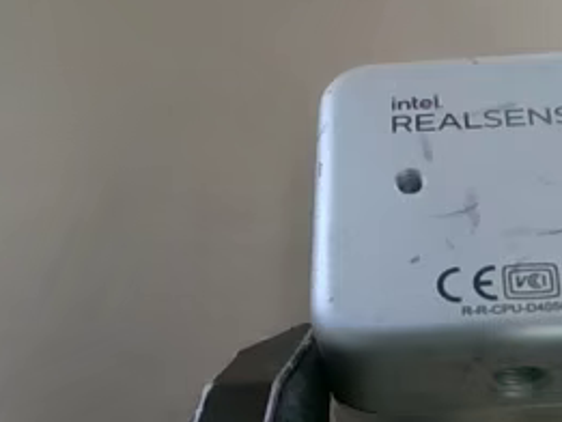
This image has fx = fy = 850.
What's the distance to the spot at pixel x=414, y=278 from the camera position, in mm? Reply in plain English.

The camera sees the spot at pixel x=414, y=278 at a depth of 91 mm.

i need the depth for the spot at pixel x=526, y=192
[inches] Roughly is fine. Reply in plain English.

The z-distance from the camera to the spot at pixel x=526, y=192 is 4 in.

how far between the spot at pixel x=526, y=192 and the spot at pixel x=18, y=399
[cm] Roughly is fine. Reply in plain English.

The distance separating the spot at pixel x=526, y=192 and the spot at pixel x=18, y=399 is roughly 7 cm.

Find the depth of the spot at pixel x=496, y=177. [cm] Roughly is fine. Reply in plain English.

The depth of the spot at pixel x=496, y=177 is 10 cm.

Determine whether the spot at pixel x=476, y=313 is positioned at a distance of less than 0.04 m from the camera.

no

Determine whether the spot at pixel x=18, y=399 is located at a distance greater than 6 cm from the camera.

yes

